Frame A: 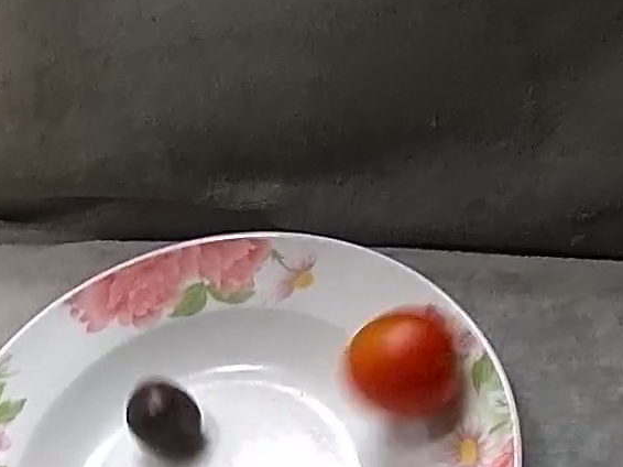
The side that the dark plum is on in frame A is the left.
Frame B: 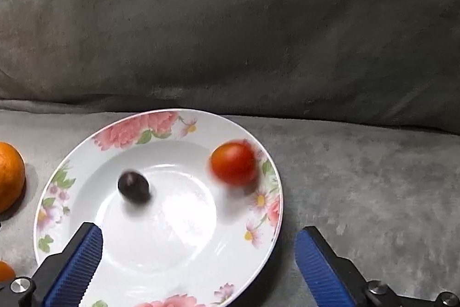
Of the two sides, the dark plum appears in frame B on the left.
